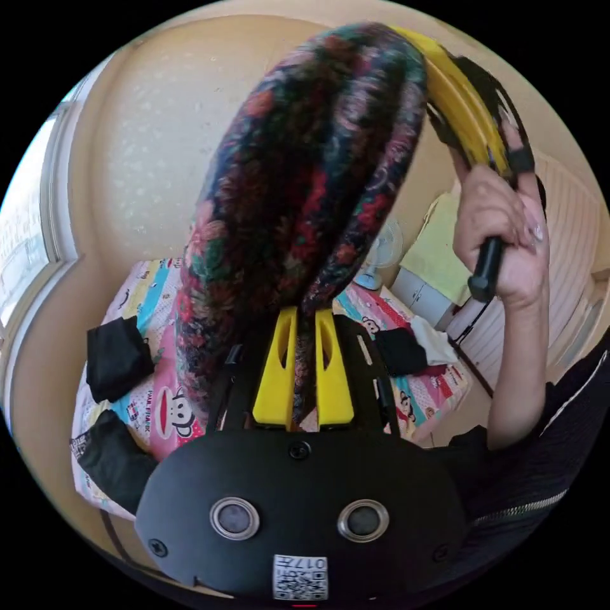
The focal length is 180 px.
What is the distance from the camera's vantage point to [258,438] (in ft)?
0.160

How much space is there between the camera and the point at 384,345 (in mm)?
845
